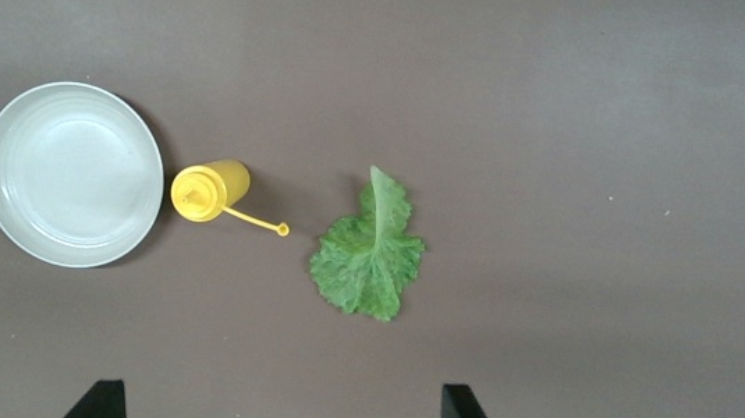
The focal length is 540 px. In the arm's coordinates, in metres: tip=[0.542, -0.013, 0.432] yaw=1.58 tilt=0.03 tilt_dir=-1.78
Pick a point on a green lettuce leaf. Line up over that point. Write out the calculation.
Green lettuce leaf: pixel (365, 261)
Where the gripper would land: (322, 211)
Gap right in the picture ≈ 0.047 m
Gap up in the picture ≈ -0.051 m
Picture right, in the arm's axes = (cos(yaw), sin(yaw)) = (cos(1.58), sin(1.58)) = (-0.009, 1.000)
Picture up, in the arm's axes = (-sin(yaw), cos(yaw)) = (-1.000, -0.009)
Move = gap right × picture right + gap up × picture up = 0.047 × (-0.009, 1.000) + (-0.051) × (-1.000, -0.009) = (0.051, 0.047) m
Target = tip + move = (0.542, -0.013) + (0.051, 0.047) = (0.593, 0.034) m
Distance to move = √(0.051² + 0.047²) = 0.069 m
Lined up to begin with (within 0.02 m)? 0.069 ≥ 0.02, so no
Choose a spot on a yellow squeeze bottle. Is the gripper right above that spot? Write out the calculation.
Yellow squeeze bottle: pixel (206, 190)
Where the gripper would land: (322, 211)
Gap right in the picture ≈ -0.091 m
Gap up in the picture ≈ 0.039 m
Picture right, in the arm's axes = (cos(yaw), sin(yaw)) = (cos(1.58), sin(1.58)) = (-0.009, 1.000)
Picture up, in the arm's axes = (-sin(yaw), cos(yaw)) = (-1.000, -0.009)
Move = gap right × picture right + gap up × picture up = -0.091 × (-0.009, 1.000) + 0.039 × (-1.000, -0.009) = (-0.038, -0.091) m
Target = tip + move = (0.542, -0.013) + (-0.038, -0.091) = (0.504, -0.104) m
Distance to move = √((-0.038)² + (-0.091)²) = 0.099 m
Lined up (within 0.02 m)? 0.099 ≥ 0.02, so no
